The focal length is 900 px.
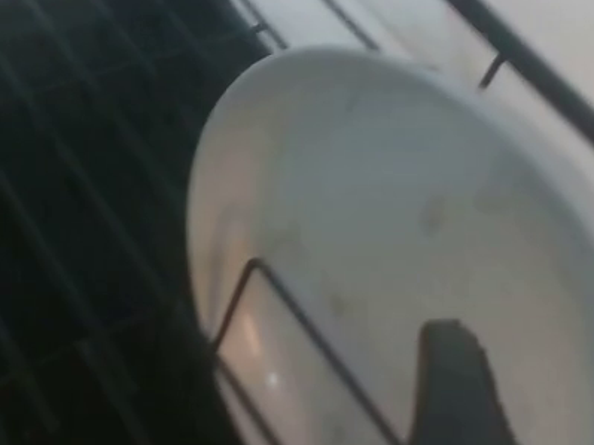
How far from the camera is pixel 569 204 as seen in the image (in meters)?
0.187

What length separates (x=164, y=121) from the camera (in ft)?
1.349

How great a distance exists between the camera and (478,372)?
0.097m

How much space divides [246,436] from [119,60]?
0.200 meters

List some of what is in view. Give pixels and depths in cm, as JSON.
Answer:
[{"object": "plate", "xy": [417, 261], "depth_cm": 24.2}]

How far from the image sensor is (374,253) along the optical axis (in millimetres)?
254

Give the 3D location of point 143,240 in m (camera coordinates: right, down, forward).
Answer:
(-0.063, 0.007, 0.367)

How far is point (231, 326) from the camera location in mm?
310

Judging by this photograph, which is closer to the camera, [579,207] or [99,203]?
[579,207]

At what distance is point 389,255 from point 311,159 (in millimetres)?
36

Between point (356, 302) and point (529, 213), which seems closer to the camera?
point (529, 213)

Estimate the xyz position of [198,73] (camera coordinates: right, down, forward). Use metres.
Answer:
(-0.048, -0.073, 0.435)

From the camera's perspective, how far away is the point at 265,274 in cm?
29.2

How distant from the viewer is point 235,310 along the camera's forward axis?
307 millimetres

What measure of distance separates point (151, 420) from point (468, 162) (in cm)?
16.4

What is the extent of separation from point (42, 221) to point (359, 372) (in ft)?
0.520

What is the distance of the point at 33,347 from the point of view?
1.081ft

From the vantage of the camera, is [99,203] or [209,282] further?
[99,203]
